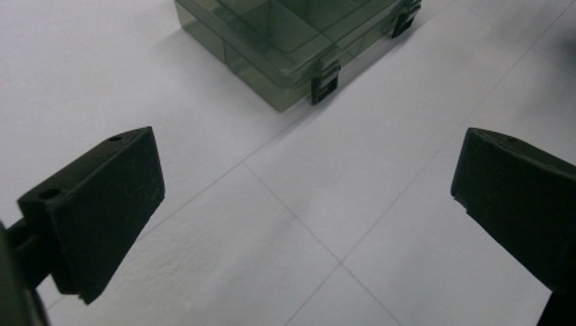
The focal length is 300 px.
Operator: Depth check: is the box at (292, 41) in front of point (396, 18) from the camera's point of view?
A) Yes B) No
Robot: A)
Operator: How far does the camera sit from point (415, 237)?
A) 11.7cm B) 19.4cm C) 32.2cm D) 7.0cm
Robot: B)
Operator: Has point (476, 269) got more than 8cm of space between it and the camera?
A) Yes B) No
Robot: A)
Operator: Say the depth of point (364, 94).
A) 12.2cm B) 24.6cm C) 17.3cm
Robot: B)
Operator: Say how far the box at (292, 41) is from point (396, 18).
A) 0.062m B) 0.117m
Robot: B)
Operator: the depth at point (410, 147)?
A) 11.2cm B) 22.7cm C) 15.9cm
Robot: B)
